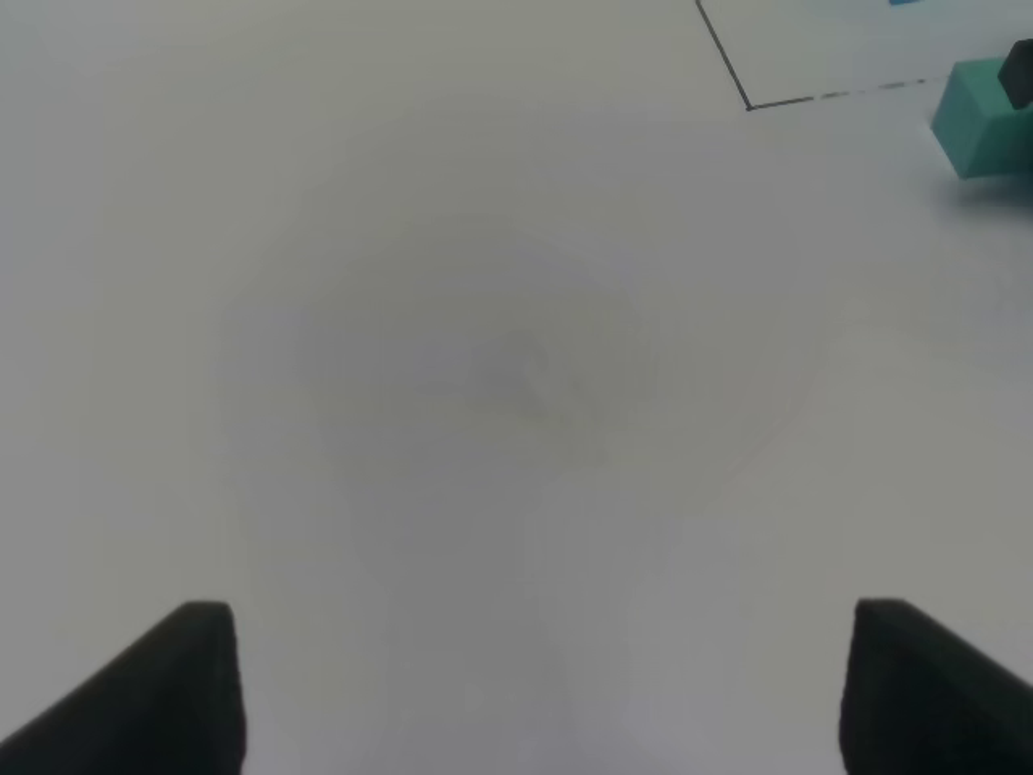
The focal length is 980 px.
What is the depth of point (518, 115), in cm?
52.4
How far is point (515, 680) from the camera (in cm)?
35.0
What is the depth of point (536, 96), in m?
0.532
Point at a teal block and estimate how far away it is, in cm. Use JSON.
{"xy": [985, 118], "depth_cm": 45.6}
